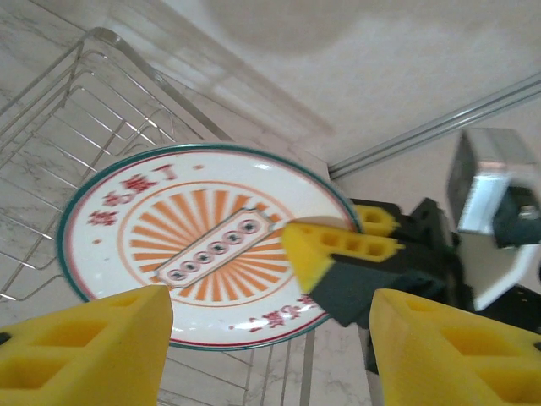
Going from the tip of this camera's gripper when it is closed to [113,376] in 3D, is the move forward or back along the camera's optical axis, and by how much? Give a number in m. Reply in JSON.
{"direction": "back", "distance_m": 0.032}

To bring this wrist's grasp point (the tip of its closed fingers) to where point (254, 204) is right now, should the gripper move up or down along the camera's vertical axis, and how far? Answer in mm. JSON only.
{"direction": "up", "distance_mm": 28}

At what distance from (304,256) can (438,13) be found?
0.48 m

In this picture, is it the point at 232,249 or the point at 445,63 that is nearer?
the point at 232,249

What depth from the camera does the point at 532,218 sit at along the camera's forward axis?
132mm

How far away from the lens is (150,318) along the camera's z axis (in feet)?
0.26

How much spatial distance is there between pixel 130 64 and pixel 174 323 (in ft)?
1.34

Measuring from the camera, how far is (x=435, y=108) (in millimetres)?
706

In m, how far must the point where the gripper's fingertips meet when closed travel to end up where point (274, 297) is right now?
0.14

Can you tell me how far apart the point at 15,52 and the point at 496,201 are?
47.8cm

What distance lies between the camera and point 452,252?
0.611ft

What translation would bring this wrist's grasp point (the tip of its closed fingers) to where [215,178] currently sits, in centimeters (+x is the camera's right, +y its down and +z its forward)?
(-2.8, -4.2, 7.2)

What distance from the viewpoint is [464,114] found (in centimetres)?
71.3

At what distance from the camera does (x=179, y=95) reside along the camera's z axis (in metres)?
0.55

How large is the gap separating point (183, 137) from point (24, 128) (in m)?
0.21

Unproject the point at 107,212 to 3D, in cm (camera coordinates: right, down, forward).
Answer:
(-8.7, 0.6, 17.7)

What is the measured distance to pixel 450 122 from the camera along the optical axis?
2.401 feet

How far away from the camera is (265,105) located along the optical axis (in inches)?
25.13

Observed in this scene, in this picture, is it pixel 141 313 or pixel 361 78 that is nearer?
pixel 141 313

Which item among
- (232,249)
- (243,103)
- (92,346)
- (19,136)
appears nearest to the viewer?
(92,346)

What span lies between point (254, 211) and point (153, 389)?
0.11m

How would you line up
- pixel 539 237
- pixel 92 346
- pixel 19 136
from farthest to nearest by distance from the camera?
pixel 19 136, pixel 539 237, pixel 92 346

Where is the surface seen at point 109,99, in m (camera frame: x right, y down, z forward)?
(-0.216, -0.138, 0.443)

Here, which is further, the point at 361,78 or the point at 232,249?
the point at 361,78

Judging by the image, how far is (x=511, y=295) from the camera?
18.1cm

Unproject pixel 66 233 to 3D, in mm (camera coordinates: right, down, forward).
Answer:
(-111, 17, 179)

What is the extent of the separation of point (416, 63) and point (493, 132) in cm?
48.4
